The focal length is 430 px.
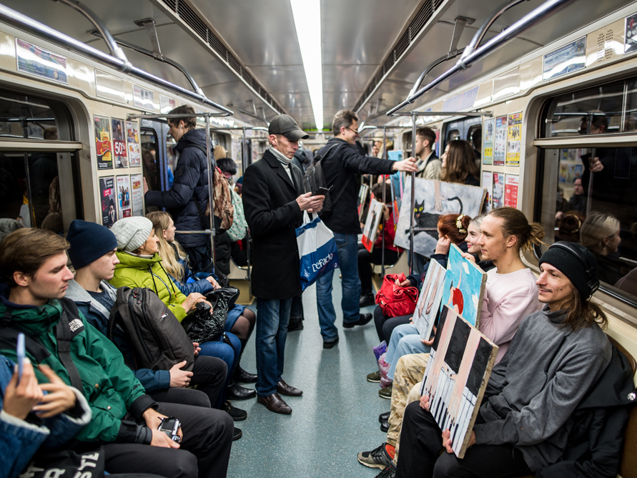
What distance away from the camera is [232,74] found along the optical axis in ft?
16.6

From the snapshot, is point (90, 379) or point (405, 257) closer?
point (90, 379)

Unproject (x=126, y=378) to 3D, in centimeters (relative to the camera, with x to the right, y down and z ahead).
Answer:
(-86, 63, 196)

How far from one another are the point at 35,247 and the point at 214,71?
3672 mm

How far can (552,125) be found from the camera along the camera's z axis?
2.93 meters

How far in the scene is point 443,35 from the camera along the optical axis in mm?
3387

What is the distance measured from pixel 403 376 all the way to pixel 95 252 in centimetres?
177

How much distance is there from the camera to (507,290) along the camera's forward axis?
2.20 meters

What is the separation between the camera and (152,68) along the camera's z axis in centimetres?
429

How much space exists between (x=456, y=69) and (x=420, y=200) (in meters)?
1.87

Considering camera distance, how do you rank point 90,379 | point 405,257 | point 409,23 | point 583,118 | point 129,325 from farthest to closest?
point 405,257
point 409,23
point 583,118
point 129,325
point 90,379

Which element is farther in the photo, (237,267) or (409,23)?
(237,267)

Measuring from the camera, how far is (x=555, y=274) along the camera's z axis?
1822 millimetres

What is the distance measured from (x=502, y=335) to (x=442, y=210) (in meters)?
1.85

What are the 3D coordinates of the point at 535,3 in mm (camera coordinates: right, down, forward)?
(1257, -1362, 2470)

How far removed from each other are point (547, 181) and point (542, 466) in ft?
6.73

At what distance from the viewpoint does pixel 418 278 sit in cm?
345

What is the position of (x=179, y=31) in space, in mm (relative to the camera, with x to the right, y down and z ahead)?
(-1041, -1554, 3257)

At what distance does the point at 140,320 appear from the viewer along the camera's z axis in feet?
7.16

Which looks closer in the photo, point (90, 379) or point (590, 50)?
point (90, 379)

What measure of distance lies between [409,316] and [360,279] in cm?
211

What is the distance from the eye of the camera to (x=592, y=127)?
2.48 m

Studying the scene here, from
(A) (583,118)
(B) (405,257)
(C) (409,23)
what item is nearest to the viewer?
(A) (583,118)
